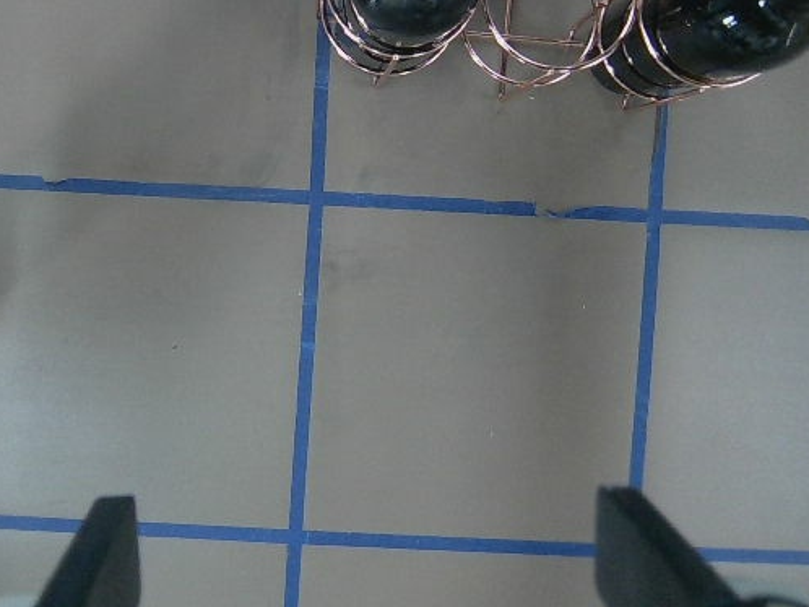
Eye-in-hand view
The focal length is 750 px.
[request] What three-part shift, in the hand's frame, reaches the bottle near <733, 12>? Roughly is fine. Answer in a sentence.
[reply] Along the gripper's own axes, the bottle near <733, 12> is offset from the fingertips by 188 millimetres right, 143 millimetres up and 204 millimetres forward.
